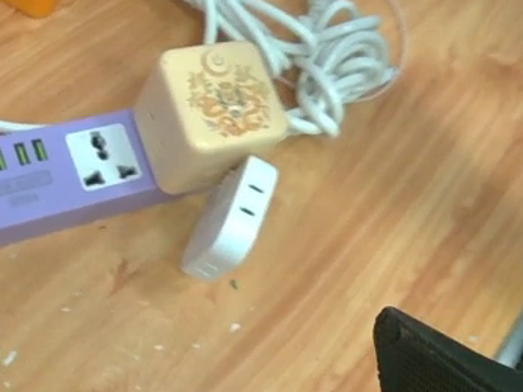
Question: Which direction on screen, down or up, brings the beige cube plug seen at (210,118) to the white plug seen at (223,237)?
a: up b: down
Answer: b

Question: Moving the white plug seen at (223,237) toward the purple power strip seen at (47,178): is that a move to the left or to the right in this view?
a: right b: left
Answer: b

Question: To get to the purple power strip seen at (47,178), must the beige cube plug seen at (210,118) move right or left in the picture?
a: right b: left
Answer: b

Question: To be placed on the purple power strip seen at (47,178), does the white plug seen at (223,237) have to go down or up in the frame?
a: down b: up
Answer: b

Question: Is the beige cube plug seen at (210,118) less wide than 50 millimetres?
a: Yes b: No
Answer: b

